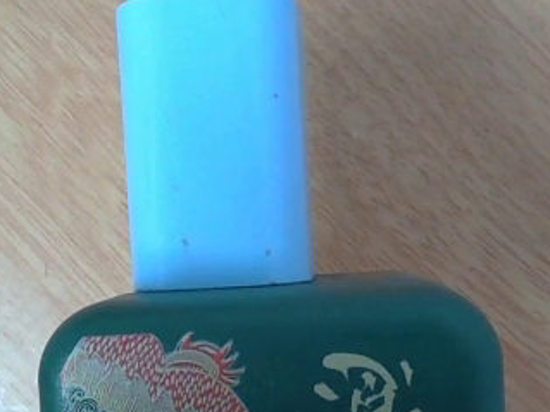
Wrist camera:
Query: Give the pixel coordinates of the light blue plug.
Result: (x=212, y=138)
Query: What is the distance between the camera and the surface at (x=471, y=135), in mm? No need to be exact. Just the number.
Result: 161
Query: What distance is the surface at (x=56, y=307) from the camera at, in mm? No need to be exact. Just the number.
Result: 169
